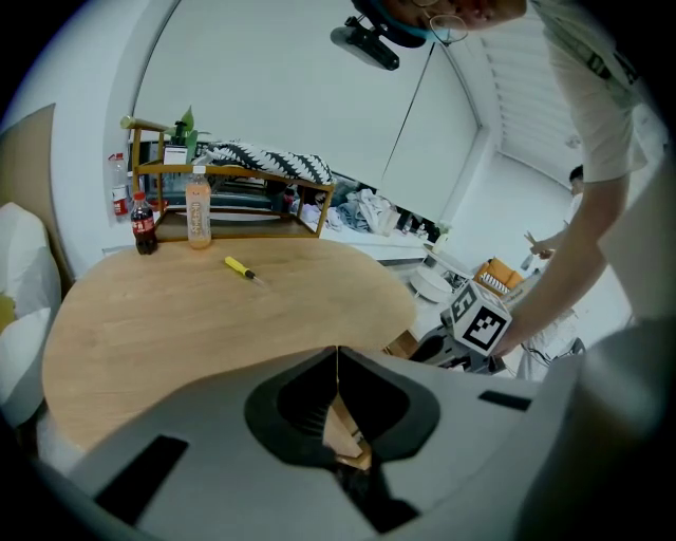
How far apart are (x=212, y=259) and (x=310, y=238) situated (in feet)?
1.279

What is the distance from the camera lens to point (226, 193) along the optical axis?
0.892 m

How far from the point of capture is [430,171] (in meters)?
1.563

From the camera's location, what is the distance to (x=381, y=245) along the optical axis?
154.5 centimetres

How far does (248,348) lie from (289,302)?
0.438 ft

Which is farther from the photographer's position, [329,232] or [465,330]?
[329,232]

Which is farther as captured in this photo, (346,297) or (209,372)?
(346,297)

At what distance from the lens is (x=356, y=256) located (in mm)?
669

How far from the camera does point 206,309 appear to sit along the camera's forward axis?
0.249m

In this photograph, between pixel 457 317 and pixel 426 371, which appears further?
pixel 457 317

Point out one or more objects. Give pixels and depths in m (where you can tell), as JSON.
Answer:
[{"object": "orange drink bottle", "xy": [198, 208], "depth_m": 0.309}, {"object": "white cushion", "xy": [20, 285]}, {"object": "cola bottle", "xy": [144, 223]}, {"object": "yellow screwdriver", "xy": [241, 268], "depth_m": 0.354}, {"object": "wooden rack", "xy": [232, 180]}]

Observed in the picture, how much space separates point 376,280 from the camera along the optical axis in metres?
0.551

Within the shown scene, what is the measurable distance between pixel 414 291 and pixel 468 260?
7.867 ft

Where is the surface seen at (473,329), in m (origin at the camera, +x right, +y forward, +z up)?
(0.184, 0.170, -0.079)

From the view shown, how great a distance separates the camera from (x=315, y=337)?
29.1 centimetres

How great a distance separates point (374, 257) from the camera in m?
1.606

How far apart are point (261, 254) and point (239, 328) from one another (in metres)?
0.264

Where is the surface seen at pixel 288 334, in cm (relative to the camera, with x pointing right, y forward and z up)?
(-8.9, 27.7, -11.7)
